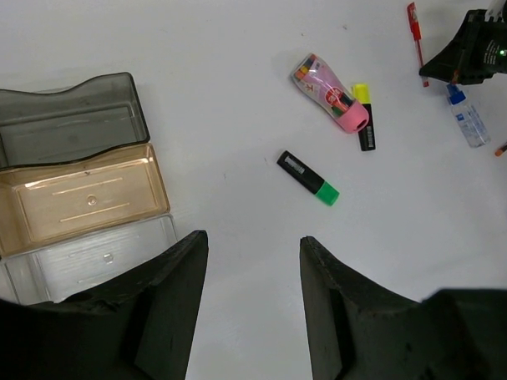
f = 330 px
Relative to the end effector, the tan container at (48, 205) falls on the left.
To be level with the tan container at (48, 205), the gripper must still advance fifteen centimetres.
